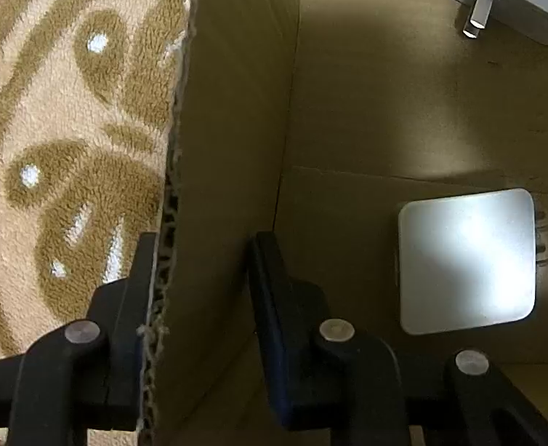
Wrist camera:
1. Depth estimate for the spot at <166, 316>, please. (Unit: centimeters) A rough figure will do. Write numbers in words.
seven centimetres
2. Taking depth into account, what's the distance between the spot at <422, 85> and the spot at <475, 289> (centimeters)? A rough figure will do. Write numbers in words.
eight centimetres
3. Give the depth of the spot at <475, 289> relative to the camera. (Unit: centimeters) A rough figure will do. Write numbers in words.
fourteen centimetres
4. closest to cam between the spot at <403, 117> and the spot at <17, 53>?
the spot at <403, 117>
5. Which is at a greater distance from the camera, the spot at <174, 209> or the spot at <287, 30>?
the spot at <287, 30>
